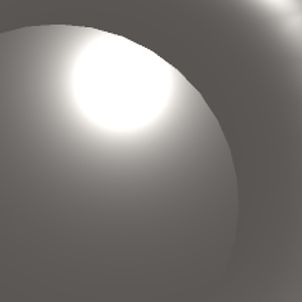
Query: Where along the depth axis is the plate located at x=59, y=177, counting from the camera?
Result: 27.3 cm
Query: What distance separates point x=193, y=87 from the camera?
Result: 26.8 cm
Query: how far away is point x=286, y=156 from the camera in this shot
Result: 26.7 cm
